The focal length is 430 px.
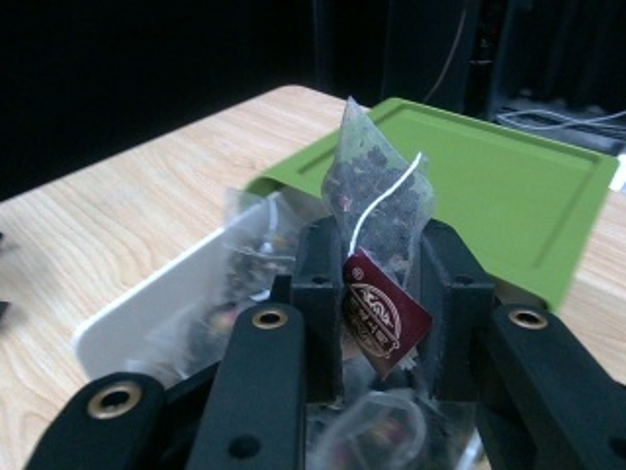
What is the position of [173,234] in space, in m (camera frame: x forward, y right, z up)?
(0.383, -0.124, 0.001)

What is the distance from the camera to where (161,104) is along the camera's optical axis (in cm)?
104.7

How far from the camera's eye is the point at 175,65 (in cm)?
104.2

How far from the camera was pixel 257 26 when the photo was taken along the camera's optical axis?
122.2cm

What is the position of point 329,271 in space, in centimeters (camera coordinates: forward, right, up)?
(8.1, 0.3, -0.7)

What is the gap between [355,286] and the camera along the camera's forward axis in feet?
0.30

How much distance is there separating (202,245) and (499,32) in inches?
59.04

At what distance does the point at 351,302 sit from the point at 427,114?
204mm

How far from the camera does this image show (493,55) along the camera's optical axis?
1.42 m

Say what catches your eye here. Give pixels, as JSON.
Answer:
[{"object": "tea bag", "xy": [374, 185]}]

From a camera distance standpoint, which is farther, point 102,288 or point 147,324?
point 102,288

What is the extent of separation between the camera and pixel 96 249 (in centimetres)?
37.1

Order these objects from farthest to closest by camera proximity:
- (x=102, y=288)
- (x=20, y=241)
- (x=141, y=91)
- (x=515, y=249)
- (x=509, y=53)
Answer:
(x=509, y=53), (x=141, y=91), (x=20, y=241), (x=102, y=288), (x=515, y=249)

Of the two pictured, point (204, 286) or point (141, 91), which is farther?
point (141, 91)

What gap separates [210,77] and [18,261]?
89.6cm

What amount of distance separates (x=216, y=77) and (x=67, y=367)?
1021mm

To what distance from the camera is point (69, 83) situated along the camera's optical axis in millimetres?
864

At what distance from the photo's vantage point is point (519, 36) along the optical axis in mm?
1478
